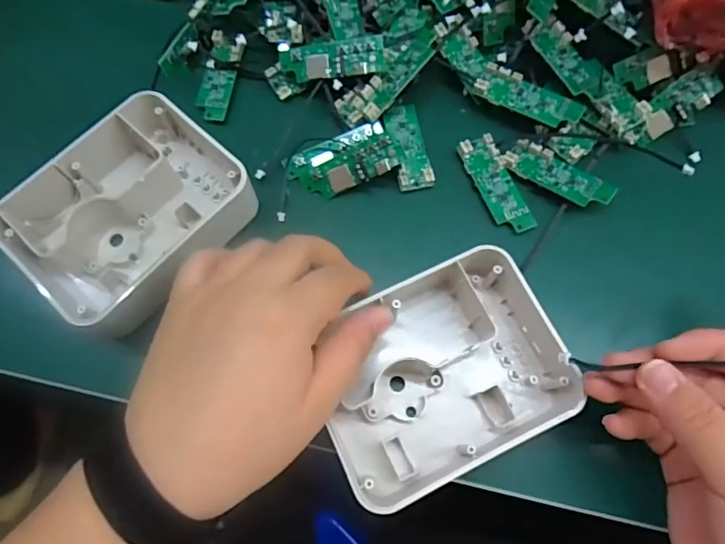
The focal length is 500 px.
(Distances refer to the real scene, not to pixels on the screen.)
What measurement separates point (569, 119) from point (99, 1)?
432 mm

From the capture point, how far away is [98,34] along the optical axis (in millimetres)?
476

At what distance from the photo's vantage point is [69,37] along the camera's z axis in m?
0.461

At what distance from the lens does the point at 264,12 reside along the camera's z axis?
35.5 centimetres

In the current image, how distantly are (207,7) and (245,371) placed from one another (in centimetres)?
27.8

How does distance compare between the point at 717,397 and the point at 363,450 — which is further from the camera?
the point at 363,450

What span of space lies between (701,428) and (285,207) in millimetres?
249

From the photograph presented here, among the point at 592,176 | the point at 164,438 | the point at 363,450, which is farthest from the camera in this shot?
the point at 592,176

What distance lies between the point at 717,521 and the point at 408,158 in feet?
0.808

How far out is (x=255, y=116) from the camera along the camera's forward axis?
35.2 centimetres

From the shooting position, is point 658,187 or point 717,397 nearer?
point 717,397

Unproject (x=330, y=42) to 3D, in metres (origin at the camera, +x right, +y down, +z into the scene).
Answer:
(-0.022, -0.153, 0.335)

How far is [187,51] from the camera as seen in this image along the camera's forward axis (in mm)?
352

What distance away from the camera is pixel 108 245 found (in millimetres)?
319

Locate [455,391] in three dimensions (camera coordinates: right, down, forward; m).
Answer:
(0.053, 0.068, 0.287)

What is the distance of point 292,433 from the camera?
224mm

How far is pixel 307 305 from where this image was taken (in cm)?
22.8

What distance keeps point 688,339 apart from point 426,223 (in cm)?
15.9

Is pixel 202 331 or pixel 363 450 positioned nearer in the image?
pixel 202 331

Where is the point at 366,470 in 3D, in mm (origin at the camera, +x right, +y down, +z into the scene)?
(2, 108, 273)

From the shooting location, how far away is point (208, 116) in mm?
344

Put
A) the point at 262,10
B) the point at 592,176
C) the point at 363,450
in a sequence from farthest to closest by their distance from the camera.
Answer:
the point at 262,10, the point at 592,176, the point at 363,450

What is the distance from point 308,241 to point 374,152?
0.087 m
